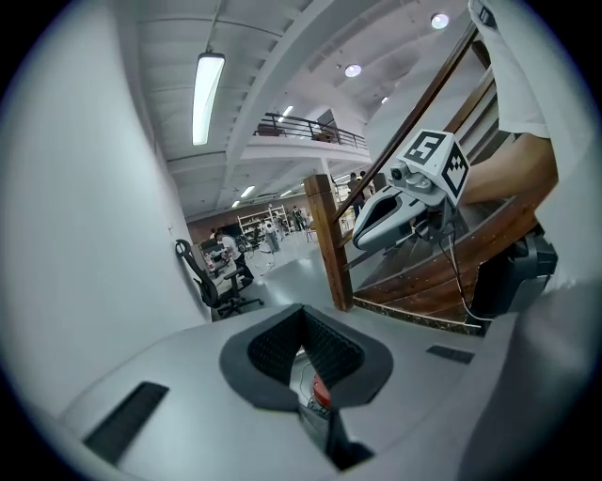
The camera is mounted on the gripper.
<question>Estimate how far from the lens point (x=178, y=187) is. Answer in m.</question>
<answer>2.74</answer>
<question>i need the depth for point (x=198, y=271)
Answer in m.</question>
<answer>1.22</answer>
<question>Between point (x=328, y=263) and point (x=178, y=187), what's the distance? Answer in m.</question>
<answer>3.86</answer>
